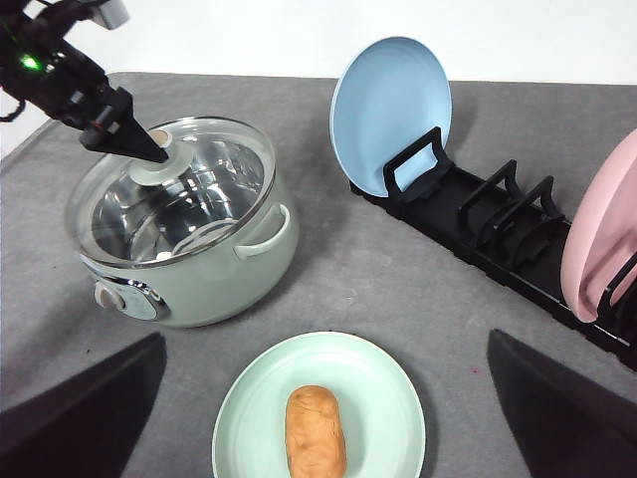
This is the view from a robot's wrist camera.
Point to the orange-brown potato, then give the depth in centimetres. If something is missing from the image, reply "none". <316, 431>, 39 centimetres
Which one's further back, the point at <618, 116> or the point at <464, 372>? the point at <618, 116>
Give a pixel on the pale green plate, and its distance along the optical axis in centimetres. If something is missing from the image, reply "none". <250, 419>, 45 centimetres
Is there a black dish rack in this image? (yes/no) yes
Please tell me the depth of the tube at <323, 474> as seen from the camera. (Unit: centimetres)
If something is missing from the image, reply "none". none
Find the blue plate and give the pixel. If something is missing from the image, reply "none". <390, 114>
